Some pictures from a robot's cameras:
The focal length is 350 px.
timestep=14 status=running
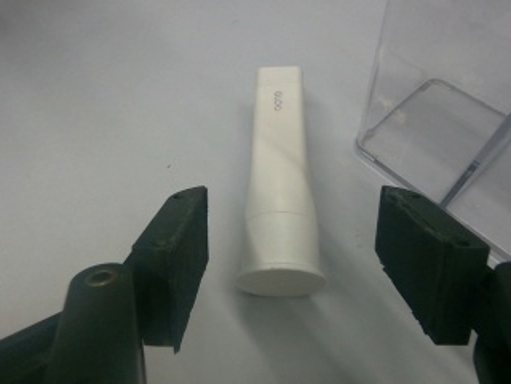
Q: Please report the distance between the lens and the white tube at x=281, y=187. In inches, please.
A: About 3.9 inches.
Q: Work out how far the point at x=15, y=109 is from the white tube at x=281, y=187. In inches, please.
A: About 6.0 inches.
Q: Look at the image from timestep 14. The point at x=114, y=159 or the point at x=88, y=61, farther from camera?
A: The point at x=88, y=61.
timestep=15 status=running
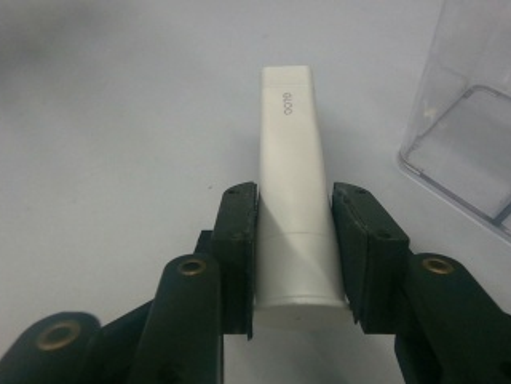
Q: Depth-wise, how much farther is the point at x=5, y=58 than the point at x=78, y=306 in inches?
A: About 3.7 inches.
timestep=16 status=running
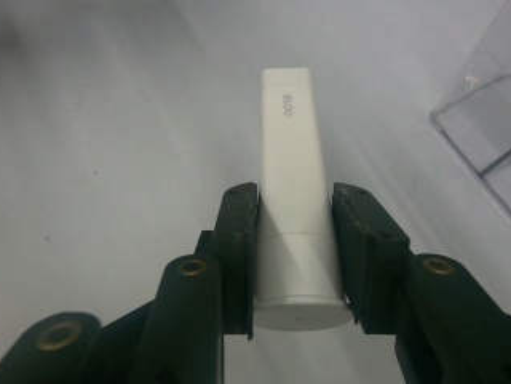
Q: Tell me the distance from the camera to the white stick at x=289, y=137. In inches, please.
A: About 3.6 inches.
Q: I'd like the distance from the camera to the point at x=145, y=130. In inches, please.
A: About 7.9 inches.
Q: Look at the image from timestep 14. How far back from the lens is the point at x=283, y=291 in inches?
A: About 4.3 inches.
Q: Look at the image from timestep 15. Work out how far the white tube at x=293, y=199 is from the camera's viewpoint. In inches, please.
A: About 3.3 inches.
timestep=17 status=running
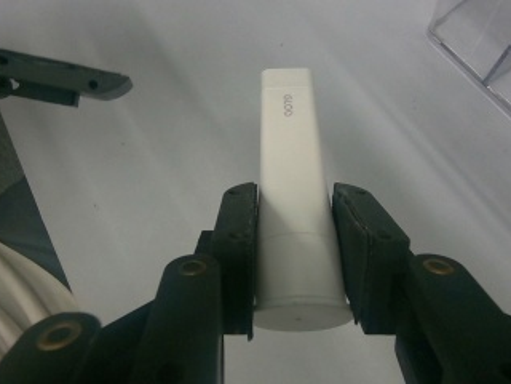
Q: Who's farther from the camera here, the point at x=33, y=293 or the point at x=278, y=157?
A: The point at x=33, y=293.
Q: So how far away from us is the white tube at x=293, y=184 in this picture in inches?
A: About 3.4 inches.
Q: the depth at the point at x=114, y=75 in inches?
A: About 4.9 inches.
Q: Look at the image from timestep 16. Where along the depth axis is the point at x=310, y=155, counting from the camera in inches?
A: About 3.5 inches.
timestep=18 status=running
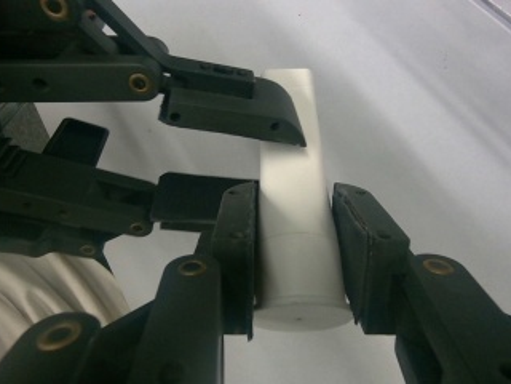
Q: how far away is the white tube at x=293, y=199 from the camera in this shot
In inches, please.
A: About 3.3 inches.
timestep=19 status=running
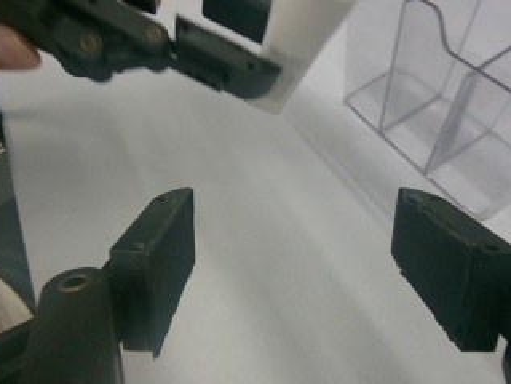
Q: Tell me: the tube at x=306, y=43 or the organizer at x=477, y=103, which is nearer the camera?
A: The tube.
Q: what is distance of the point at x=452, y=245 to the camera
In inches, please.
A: About 2.5 inches.
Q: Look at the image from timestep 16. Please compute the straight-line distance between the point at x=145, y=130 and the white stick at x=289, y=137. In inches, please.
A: About 5.2 inches.
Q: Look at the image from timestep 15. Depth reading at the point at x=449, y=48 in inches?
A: About 6.5 inches.
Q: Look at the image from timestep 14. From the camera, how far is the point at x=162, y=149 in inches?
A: About 6.0 inches.
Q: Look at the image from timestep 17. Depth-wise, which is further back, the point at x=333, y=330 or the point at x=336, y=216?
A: The point at x=333, y=330.
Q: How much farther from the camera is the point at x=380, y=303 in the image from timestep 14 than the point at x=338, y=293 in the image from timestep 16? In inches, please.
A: 1.4 inches.
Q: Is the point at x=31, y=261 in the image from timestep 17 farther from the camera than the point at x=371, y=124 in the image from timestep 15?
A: Yes.
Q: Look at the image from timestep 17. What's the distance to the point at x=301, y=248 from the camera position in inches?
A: About 3.0 inches.
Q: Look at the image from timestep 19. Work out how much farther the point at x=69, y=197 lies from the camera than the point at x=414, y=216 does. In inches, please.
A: About 7.2 inches.
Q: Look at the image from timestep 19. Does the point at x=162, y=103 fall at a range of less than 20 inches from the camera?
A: Yes.
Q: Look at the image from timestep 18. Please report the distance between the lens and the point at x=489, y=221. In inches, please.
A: About 5.7 inches.
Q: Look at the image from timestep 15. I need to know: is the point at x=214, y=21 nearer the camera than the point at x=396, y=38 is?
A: No.
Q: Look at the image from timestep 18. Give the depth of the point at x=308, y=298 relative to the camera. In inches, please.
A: About 2.8 inches.
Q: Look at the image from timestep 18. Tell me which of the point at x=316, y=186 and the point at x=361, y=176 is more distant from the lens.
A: The point at x=361, y=176.
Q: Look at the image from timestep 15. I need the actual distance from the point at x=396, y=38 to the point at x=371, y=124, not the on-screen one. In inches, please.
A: About 2.3 inches.
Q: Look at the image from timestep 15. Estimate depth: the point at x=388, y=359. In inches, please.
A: About 4.1 inches.
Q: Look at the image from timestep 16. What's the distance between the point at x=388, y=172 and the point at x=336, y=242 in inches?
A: About 4.3 inches.
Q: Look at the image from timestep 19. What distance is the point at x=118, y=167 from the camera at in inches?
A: About 10.4 inches.
